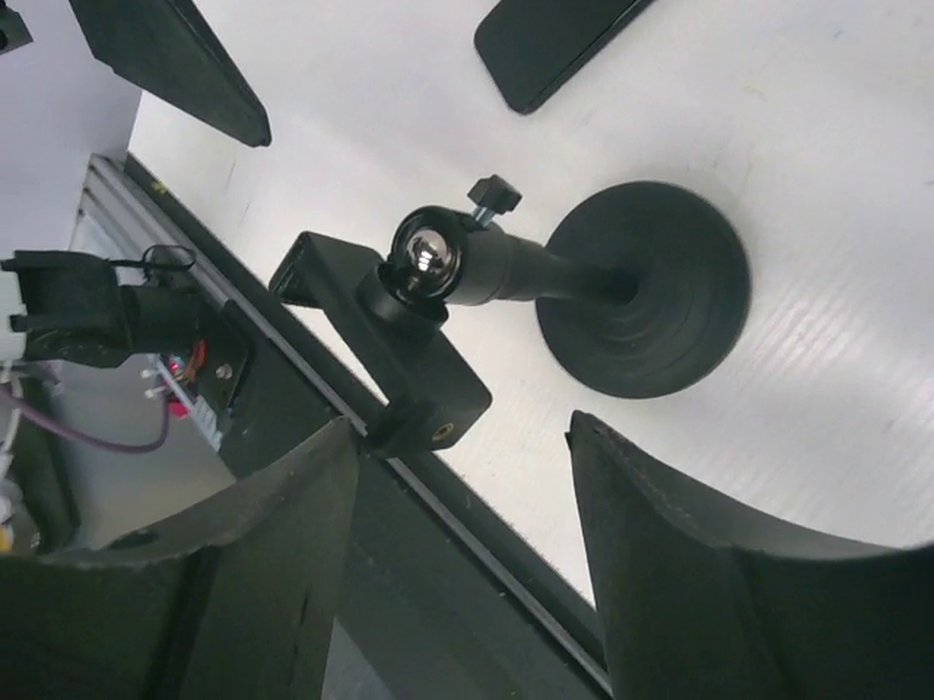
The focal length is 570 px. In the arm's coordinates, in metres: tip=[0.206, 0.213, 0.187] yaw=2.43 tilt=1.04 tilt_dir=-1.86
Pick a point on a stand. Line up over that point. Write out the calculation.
Stand: at (645, 292)
Spot straight below the gripper: (658, 397)
Error right in the image ≈ -0.005 m
Error up in the image ≈ 0.054 m
Image right, in the arm's axes = (cos(yaw), sin(yaw)) = (cos(2.43), sin(2.43)) = (-0.757, 0.653)
Image up, in the arm's axes = (-sin(yaw), cos(yaw)) = (-0.653, -0.757)
Move = error right × image right + error up × image up = -0.005 × (-0.757, 0.653) + 0.054 × (-0.653, -0.757) = (-0.031, -0.044) m
Goal = tip + move = (0.206, 0.213) + (-0.031, -0.044) = (0.175, 0.169) m
Distance to move = √((-0.031)² + (-0.044)²) = 0.054 m
Lined up before the move (within 0.02 m)? 0.054 ≥ 0.02, so no
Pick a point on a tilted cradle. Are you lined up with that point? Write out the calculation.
Tilted cradle: at (391, 350)
Spot straight below the gripper: (658, 397)
Error right in the image ≈ -0.016 m
Error up in the image ≈ 0.020 m
Image right, in the arm's axes = (cos(yaw), sin(yaw)) = (cos(2.43), sin(2.43)) = (-0.757, 0.653)
Image up, in the arm's axes = (-sin(yaw), cos(yaw)) = (-0.653, -0.757)
Move = error right × image right + error up × image up = -0.016 × (-0.757, 0.653) + 0.020 × (-0.653, -0.757) = (-0.001, -0.026) m
Goal = tip + move = (0.206, 0.213) + (-0.001, -0.026) = (0.205, 0.187) m
Distance to move = √((-0.001)² + (-0.026)²) = 0.026 m
Lined up (within 0.02 m)? 0.026 ≥ 0.02, so no
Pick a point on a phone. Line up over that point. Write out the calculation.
Phone: at (562, 44)
Spot straight below the gripper: (658, 397)
Error right in the image ≈ -0.048 m
Error up in the image ≈ 0.195 m
Image right, in the arm's axes = (cos(yaw), sin(yaw)) = (cos(2.43), sin(2.43)) = (-0.757, 0.653)
Image up, in the arm's axes = (-sin(yaw), cos(yaw)) = (-0.653, -0.757)
Move = error right × image right + error up × image up = -0.048 × (-0.757, 0.653) + 0.195 × (-0.653, -0.757) = (-0.091, -0.179) m
Goal = tip + move = (0.206, 0.213) + (-0.091, -0.179) = (0.115, 0.034) m
Distance to move = √((-0.091)² + (-0.179)²) = 0.201 m
Lined up before the move (within 0.02 m)? 0.201 ≥ 0.02, so no
